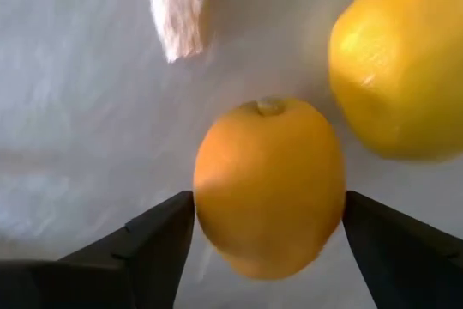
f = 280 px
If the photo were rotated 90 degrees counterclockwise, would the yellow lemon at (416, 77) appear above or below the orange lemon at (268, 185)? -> above
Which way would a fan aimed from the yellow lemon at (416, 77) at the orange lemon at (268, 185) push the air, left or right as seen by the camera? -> left
